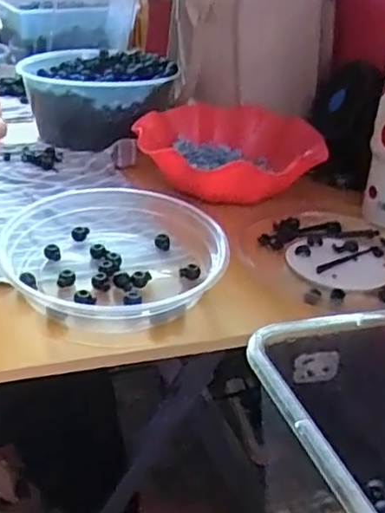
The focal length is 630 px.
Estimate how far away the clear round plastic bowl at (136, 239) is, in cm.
58.6
